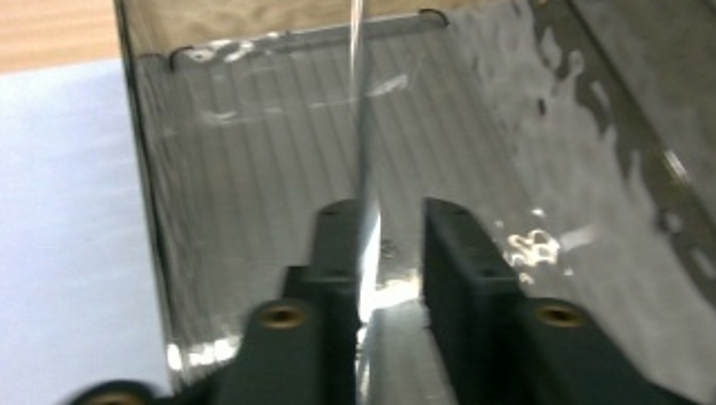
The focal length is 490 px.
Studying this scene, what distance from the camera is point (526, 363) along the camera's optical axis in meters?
0.063

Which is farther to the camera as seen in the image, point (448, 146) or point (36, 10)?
point (36, 10)

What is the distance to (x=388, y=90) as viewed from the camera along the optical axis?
241 millimetres

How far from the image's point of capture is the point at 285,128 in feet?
0.739

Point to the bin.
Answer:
(139,162)

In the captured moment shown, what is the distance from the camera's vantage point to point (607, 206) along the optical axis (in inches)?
7.01

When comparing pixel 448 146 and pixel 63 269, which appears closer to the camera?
pixel 63 269

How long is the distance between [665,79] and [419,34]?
0.117 m

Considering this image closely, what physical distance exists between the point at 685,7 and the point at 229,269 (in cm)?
20.6

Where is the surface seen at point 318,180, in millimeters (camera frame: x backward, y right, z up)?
(-215, -17, 10)

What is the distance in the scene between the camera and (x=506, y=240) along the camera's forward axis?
21.2 centimetres

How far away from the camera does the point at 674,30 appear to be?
19.6 centimetres

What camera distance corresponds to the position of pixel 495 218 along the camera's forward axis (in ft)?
0.709

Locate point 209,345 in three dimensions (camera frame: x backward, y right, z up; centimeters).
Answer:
(-17.8, -5.5, -5.3)

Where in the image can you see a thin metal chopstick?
(359, 106)

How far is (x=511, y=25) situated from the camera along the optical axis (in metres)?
0.210

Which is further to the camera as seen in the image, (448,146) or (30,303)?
(448,146)

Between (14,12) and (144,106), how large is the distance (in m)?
0.200

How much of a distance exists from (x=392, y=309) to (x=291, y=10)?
0.156 metres
